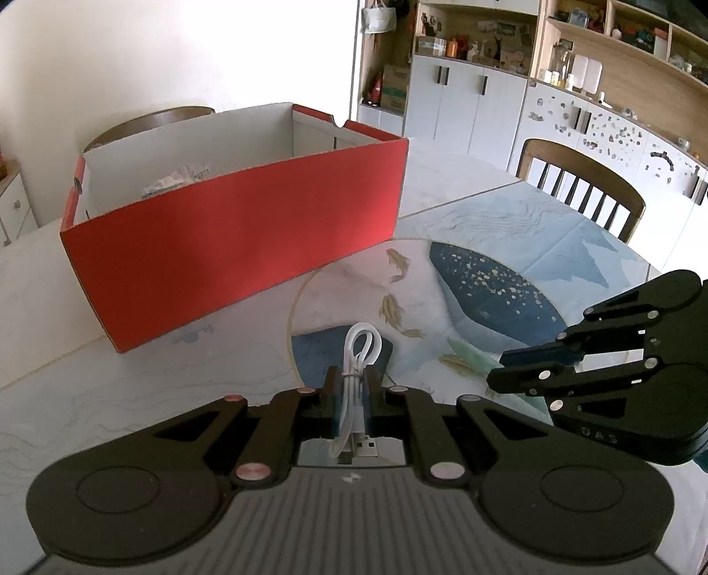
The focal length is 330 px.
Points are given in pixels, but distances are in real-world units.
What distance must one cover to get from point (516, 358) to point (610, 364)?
138 millimetres

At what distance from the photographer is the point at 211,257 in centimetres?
21.3

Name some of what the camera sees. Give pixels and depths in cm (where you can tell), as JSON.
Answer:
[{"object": "wooden chair", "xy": [590, 169], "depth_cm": 77.7}, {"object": "coiled white USB cable", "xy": [359, 354]}, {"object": "open red box", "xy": [239, 234], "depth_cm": 21.7}, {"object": "packet", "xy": [175, 181]}]

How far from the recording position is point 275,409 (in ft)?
0.292

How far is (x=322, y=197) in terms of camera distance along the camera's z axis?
245 millimetres

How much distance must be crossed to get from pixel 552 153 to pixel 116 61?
138.7 centimetres

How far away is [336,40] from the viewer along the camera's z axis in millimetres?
1017

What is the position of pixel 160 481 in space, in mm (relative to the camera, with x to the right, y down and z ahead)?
(-38, 37, 50)

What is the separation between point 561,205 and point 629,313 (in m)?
0.437

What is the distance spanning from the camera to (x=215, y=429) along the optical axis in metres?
0.075

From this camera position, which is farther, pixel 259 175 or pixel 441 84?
pixel 441 84

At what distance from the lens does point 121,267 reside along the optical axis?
0.169m

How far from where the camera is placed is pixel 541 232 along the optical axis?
39.4 centimetres

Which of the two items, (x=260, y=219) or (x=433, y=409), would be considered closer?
(x=433, y=409)

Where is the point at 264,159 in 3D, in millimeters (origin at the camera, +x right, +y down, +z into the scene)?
(-116, -180, 403)

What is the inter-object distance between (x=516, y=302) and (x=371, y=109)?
2962mm

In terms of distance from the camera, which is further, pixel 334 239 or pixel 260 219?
pixel 334 239

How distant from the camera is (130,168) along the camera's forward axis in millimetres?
293
